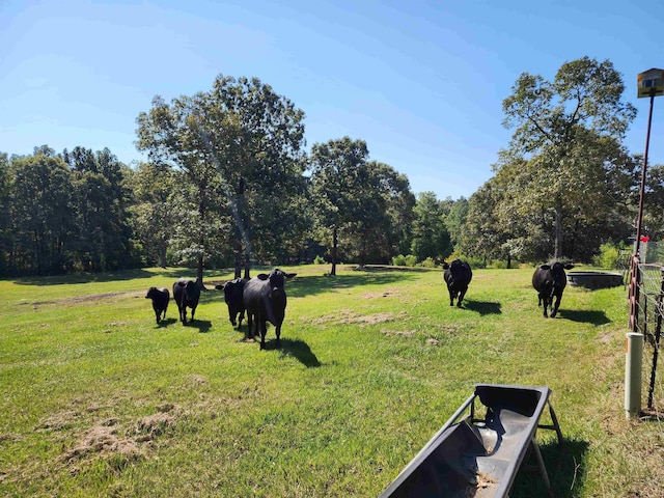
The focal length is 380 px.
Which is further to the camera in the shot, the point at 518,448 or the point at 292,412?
the point at 292,412

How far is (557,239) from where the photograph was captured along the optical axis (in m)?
19.5

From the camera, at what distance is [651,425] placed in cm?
466

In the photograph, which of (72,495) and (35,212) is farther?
(35,212)

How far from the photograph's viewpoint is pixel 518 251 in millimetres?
21234

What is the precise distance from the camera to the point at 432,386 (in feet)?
25.1

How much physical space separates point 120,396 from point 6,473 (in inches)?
99.6

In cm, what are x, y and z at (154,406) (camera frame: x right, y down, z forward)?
(-334, 295, 718)

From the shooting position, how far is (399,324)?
1258 centimetres

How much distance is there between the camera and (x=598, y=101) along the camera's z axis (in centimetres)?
1789

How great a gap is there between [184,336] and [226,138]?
19.2 metres

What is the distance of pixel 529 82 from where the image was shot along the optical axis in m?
19.2

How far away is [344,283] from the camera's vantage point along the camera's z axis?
95.7 ft

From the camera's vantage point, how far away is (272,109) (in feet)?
108

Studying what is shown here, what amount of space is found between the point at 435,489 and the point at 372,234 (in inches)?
1632

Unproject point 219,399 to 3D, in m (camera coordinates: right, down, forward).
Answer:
(-2.19, 2.94, 7.43)

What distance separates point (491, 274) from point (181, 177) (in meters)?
24.4

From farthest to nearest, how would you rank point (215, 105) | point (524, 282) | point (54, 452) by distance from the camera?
point (215, 105), point (524, 282), point (54, 452)

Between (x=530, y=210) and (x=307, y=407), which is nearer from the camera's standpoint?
(x=307, y=407)

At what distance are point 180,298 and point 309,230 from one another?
21.6 meters

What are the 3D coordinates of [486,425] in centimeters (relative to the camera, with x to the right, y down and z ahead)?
(210, 241, 522)

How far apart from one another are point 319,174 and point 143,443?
1419 inches

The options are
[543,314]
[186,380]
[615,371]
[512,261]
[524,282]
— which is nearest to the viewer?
[615,371]
